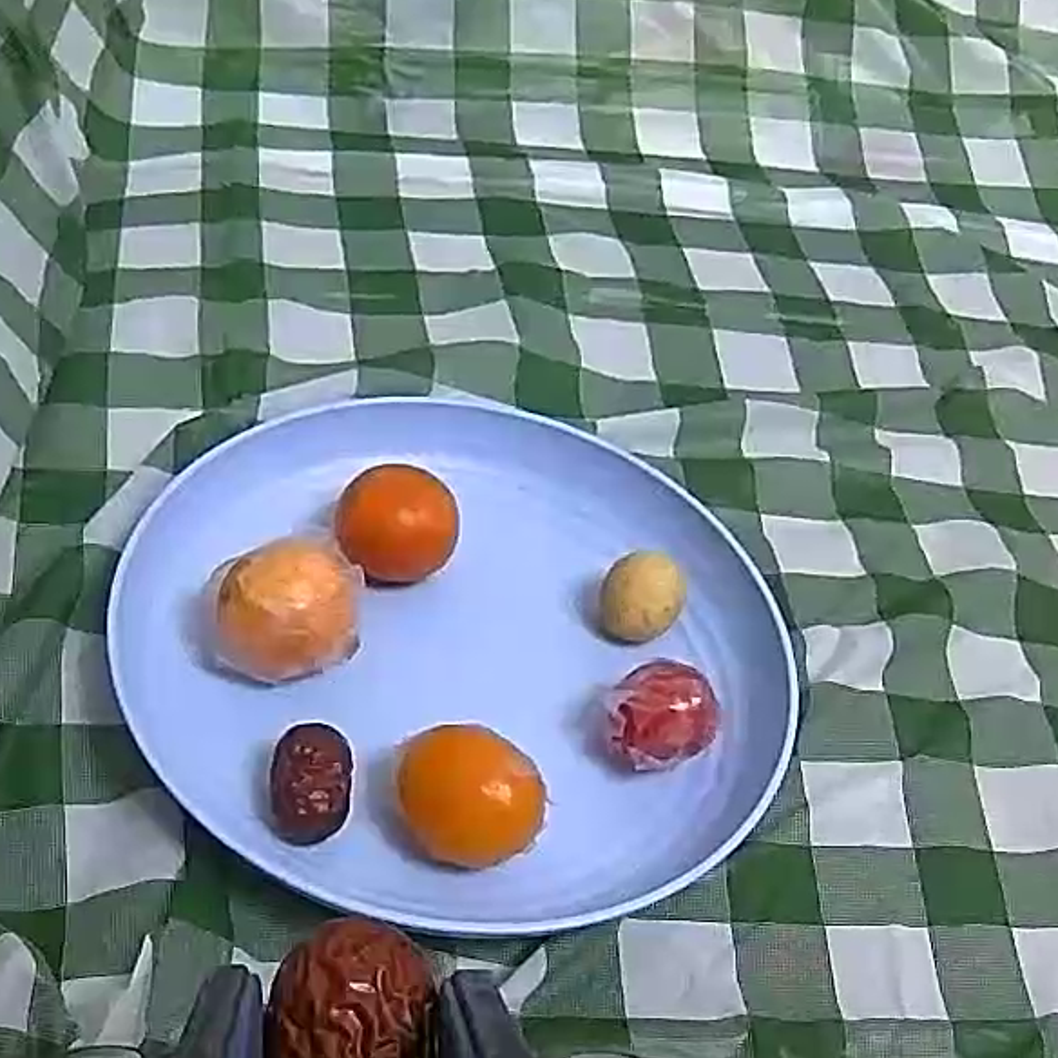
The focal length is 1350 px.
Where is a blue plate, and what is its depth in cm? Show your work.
Position in the image: (502, 645)
Endpoints: (114, 580), (791, 754)
Size in the image = sqrt((791 - 114)^2 + (754 - 580)^2) = 699 px
Actual size: about 20.0 cm
Distance from the camera = focal length * actual size / size in the image = 1350 * 20.0 / 699 = 38.6 cm
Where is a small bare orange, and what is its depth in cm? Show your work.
Position in the image: (392, 515)
Endpoints: (336, 524), (457, 524)
Size in the image = 457 - 336 = 121 px
Actual size: about 3.7 cm
Distance from the camera = focal length * actual size / size in the image = 1350 * 3.7 / 121 = 41.3 cm
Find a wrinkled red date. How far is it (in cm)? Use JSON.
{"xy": [352, 1037], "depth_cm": 13.2}
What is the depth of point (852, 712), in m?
0.408
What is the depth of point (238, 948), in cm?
33.0
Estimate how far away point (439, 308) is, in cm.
51.9
